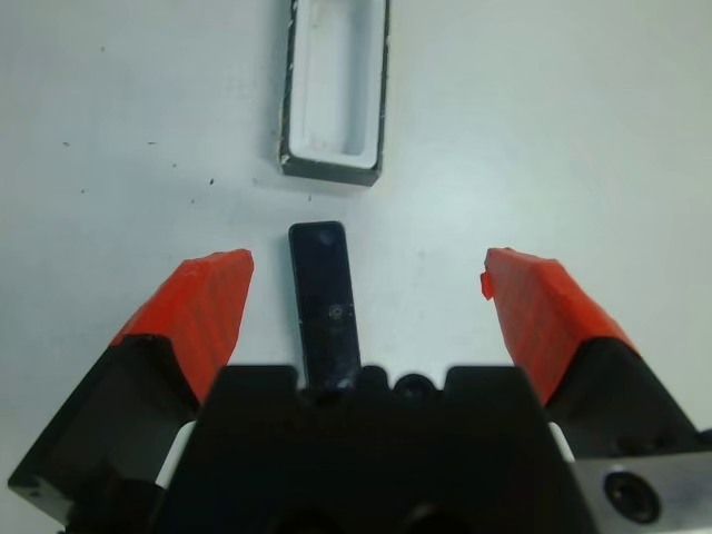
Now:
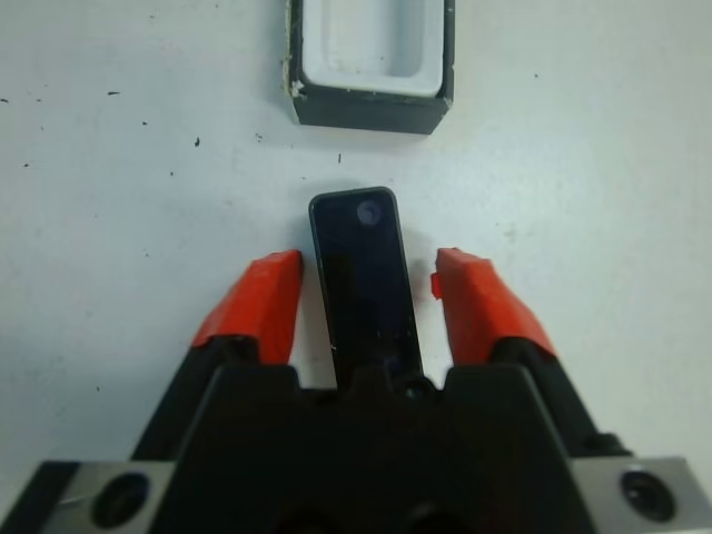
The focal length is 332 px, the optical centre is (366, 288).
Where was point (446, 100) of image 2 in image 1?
[378, 172]
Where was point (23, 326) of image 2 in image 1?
[74, 303]
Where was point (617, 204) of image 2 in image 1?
[491, 239]
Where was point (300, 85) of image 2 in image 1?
[287, 157]
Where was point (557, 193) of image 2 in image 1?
[452, 230]
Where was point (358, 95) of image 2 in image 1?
[323, 165]
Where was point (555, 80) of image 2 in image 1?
[453, 157]
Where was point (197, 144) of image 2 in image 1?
[211, 183]
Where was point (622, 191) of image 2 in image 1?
[494, 231]
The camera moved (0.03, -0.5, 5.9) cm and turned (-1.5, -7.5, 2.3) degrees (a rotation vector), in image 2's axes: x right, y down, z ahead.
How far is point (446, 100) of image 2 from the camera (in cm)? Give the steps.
Match in image 1: (378, 172)
Lens distortion: small
Corrected for the turn = (378, 172) rotated by (1.5, 7.5, -2.3) degrees = (417, 159)
Shift in y = 159 - 100 = 59 px
Pixels from centre = 159 - 288 = -129 px
Depth = (focal length × move down - pixels from centre × move ahead) / shift = (332 × (-0.5) - (-129) × 5.9) / 59 = (-166 - (-761.1)) / 59 = 595.1 / 59 = 10.1 cm
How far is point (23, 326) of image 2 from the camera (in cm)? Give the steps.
Match in image 1: (74, 303)
Lens distortion: too large to triangulate
Depth ≈ 10.4 cm
